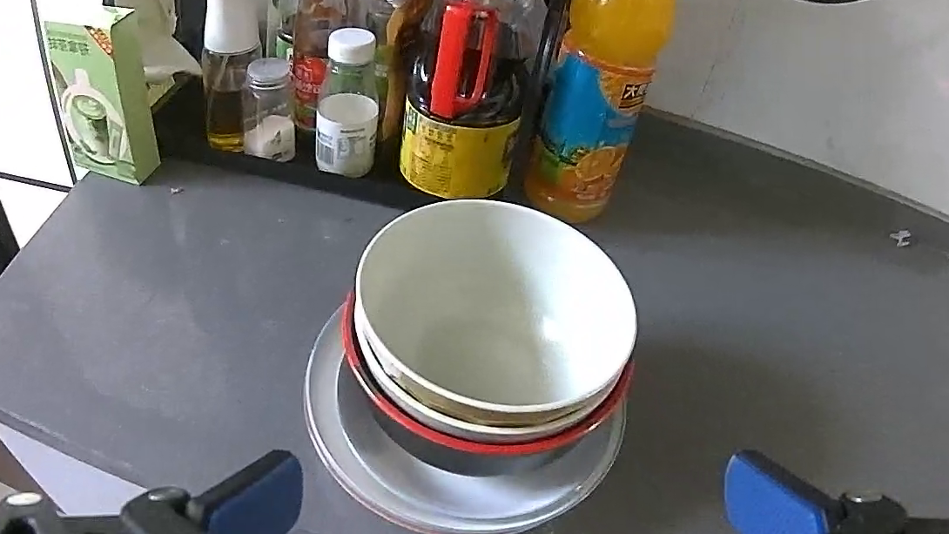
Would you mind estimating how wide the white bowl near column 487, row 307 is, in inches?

6.2in wide.

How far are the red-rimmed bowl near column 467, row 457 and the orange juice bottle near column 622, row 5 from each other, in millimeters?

Around 345mm, point to point.

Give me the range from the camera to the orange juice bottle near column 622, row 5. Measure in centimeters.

Roughly 45.3cm from the viewpoint.

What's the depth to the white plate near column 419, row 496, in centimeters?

About 35.6cm from the camera.

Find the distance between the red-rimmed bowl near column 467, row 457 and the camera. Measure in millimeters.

333mm.

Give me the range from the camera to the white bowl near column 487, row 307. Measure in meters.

Estimated at 0.417m.

